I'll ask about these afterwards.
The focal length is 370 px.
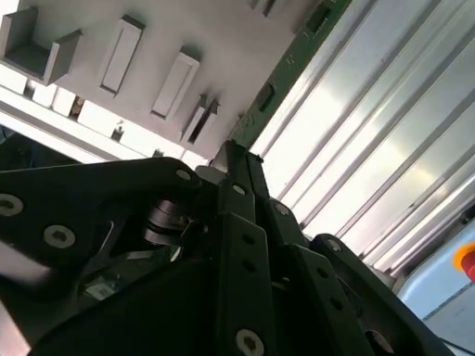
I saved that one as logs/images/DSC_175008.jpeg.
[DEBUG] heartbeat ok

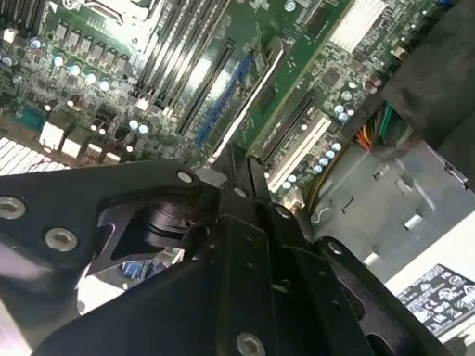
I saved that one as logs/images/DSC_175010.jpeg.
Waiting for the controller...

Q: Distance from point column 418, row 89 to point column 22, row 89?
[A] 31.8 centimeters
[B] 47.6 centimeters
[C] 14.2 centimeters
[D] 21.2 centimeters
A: [A] 31.8 centimeters
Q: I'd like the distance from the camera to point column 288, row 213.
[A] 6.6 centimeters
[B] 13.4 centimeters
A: [B] 13.4 centimeters
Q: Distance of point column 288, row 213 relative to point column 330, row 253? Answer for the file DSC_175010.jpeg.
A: 2.1 centimeters
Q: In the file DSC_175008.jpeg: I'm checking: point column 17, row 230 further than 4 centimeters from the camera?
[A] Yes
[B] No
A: [A] Yes
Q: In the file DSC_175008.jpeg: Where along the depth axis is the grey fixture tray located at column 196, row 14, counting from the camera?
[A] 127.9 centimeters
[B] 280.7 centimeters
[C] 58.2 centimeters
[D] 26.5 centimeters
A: [D] 26.5 centimeters
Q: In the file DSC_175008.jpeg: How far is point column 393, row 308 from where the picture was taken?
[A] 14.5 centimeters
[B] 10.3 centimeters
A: [B] 10.3 centimeters
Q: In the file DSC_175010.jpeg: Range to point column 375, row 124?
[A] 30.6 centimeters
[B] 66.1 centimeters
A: [A] 30.6 centimeters
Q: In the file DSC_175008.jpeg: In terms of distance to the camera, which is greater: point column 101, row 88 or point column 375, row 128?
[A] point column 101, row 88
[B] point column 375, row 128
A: [B] point column 375, row 128
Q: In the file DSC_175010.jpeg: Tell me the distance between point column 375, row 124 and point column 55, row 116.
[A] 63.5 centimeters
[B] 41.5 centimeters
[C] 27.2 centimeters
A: [C] 27.2 centimeters
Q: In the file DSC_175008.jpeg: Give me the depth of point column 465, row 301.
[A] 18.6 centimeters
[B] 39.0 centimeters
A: [B] 39.0 centimeters
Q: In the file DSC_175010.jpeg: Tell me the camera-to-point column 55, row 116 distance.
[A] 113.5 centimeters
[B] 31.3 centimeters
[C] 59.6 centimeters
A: [B] 31.3 centimeters
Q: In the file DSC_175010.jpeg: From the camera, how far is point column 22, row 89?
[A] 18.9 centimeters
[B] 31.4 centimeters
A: [B] 31.4 centimeters
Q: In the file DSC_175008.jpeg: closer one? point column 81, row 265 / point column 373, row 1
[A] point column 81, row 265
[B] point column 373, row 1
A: [A] point column 81, row 265
